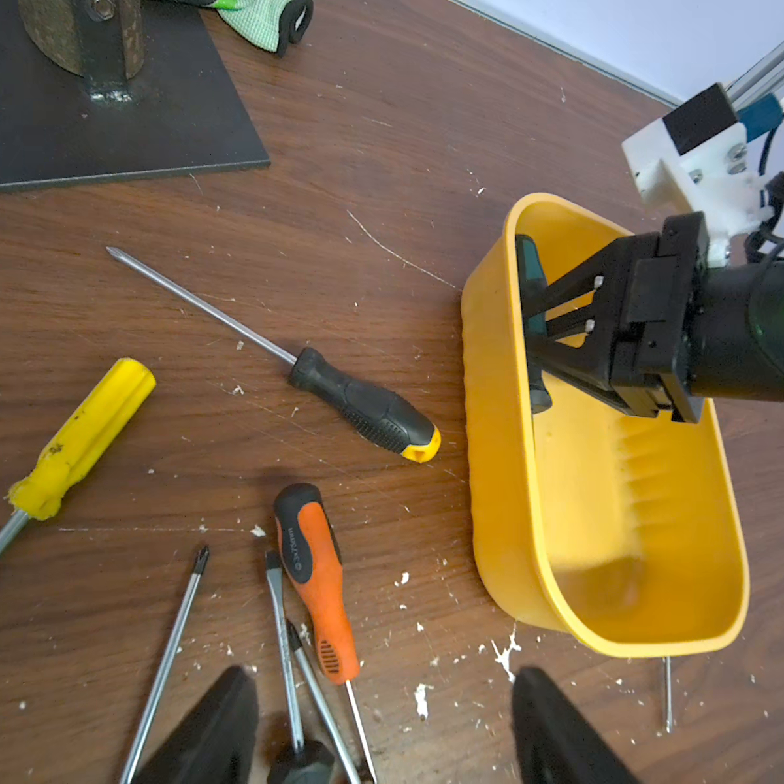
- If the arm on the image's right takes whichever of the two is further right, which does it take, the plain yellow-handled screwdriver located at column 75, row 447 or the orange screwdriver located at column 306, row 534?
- the orange screwdriver
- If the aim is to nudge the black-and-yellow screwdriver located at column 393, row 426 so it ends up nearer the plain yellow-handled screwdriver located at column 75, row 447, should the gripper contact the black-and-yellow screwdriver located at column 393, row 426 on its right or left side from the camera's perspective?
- right
